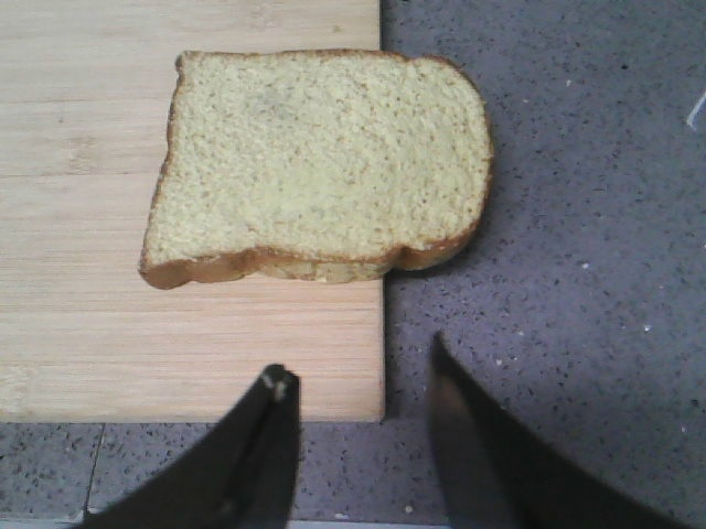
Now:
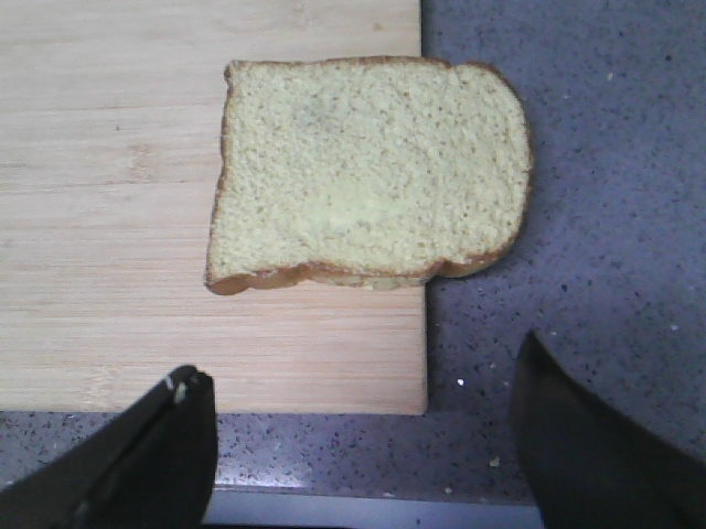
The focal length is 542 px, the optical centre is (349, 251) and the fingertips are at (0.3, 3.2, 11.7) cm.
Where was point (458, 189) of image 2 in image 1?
[417, 176]
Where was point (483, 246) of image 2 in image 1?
[443, 232]
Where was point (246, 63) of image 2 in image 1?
[199, 53]
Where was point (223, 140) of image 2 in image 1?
[170, 127]
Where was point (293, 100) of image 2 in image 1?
[247, 89]
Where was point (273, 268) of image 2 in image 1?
[216, 253]
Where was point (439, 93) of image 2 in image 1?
[397, 84]
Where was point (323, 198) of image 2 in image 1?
[274, 184]
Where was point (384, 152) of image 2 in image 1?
[340, 139]
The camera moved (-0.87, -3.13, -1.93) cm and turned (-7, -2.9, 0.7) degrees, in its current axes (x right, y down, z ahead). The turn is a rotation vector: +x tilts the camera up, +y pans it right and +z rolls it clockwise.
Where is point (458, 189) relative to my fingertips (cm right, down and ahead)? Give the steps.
Same point in image 1: (417, 176)
Lens distortion: small
Without the rotation = (417, 176) rotated by (7, 2.9, -0.7) degrees = (446, 105)
Shift in y = 105 − 189 = -84 px
Pixels from centre = 105 − 251 = -146 px
Depth = (focal length × move down − pixels from centre × move ahead) ÷ shift = (542 × (-3.13) − (-146) × (-1.93)) ÷ (-84) = (-1696.46 − 281.78) ÷ (-84) = -1978.24 ÷ (-84) = 23.6 cm
Right of the camera = (x − centre x) × depth ÷ focal length = (458 − 349) × 23.6 ÷ 542 = 4.7 cm
Down from the camera = (y − centre y) × depth ÷ focal length = (189 − 251) × 23.6 ÷ 542 = -2.7 cm
From the fingertips = (right, down, depth) − fingertips = (4.7, -2.7, 23.6) − (0.3, 3.2, 11.7) = (4.4, -5.9, 11.9) cm
Is that point where the fingertips would close? no
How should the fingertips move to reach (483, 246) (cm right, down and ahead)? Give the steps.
Same point in image 1: (443, 232)
Lens distortion: small
Without the rotation = (443, 232) rotated by (7, 2.9, -0.7) degrees = (472, 163)
Shift in y = 163 − 246 = -83 px
Pixels from centre = 163 − 251 = -88 px
Depth = (focal length × move down − pixels from centre × move ahead) ÷ shift = (542 × (-3.13) − (-88) × (-1.93)) ÷ (-83) = (-1696.46 − 169.84) ÷ (-83) = -1866.3 ÷ (-83) = 22.5 cm
Right of the camera = (x − centre x) × depth ÷ focal length = (483 − 349) × 22.5 ÷ 542 = 5.6 cm
Down from the camera = (y − centre y) × depth ÷ focal length = (246 − 251) × 22.5 ÷ 542 = -0.2 cm
From the fingertips = (right, down, depth) − fingertips = (5.6, -0.2, 22.5) − (0.3, 3.2, 11.7) = (5.3, -3.4, 10.8) cm
Is that point where the fingertips would close? no
